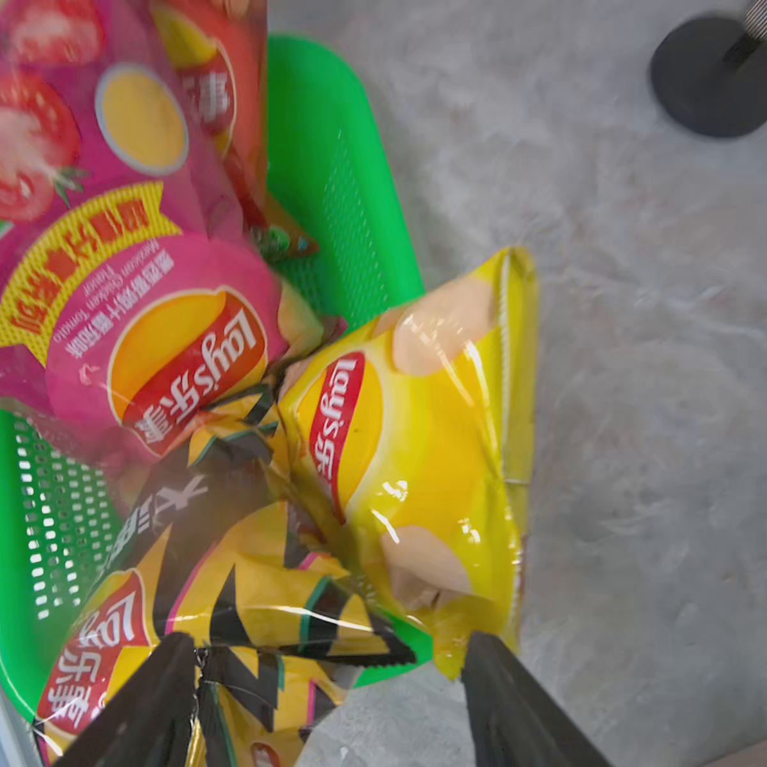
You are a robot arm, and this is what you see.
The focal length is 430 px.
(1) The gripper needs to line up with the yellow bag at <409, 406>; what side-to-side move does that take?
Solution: Right by 2.9 centimeters
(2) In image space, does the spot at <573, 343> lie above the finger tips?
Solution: Yes
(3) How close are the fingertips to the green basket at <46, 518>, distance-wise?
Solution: 23.8 centimeters
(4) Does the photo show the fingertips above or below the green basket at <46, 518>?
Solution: Below
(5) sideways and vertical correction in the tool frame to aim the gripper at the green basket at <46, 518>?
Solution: Left by 17.2 centimeters, down by 8.4 centimeters
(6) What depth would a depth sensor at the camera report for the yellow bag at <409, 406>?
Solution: 16.2 centimeters
